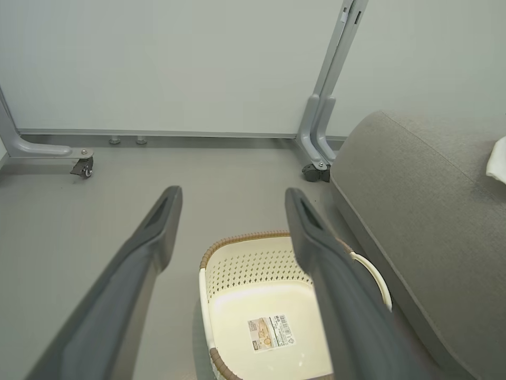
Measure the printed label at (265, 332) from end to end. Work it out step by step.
Actual span ≈ 8.0 cm
Edges: (251, 336), (290, 328)
Span in pixels = √((290 − 251)² + (336 − 328)²) = 40 px
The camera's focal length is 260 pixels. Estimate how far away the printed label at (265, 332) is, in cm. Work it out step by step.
Depth = focal length × actual span ÷ span in pixels = 260 × 8.0 ÷ 40 = 52.0 cm
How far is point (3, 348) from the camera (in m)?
0.417
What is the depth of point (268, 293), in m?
0.552
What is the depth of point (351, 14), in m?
0.746
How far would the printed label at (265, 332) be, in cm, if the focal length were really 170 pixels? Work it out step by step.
Depth = focal length × actual span ÷ span in pixels = 170 × 8.0 ÷ 40 = 34.0 cm
